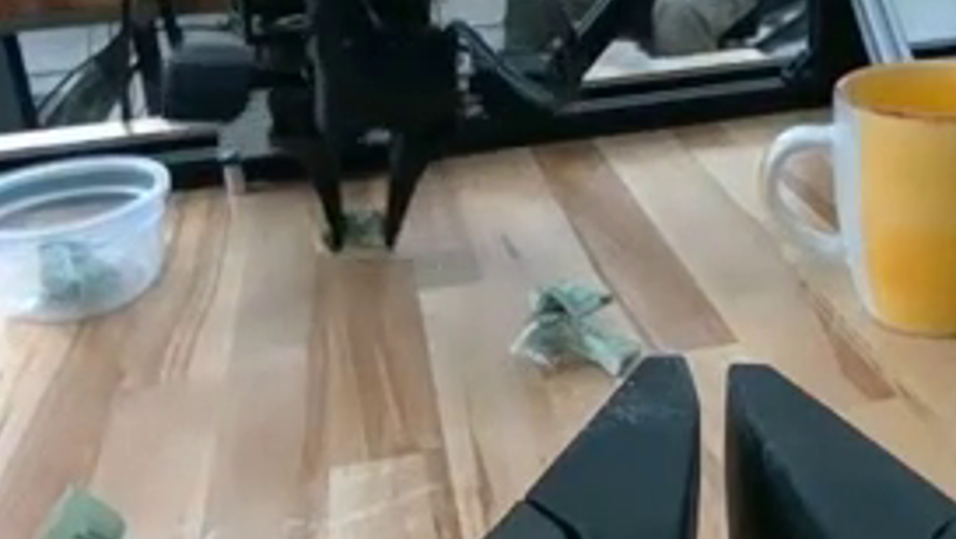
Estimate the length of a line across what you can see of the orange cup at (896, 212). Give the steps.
Actual size ≈ 11.5 cm
Opposite edges: (882, 319), (916, 66)
Size in pixels = √((916 − 882)² + (319 − 66)²) = 255 px
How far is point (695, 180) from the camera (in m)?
0.680
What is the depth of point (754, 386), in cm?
10.1
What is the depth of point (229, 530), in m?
0.394
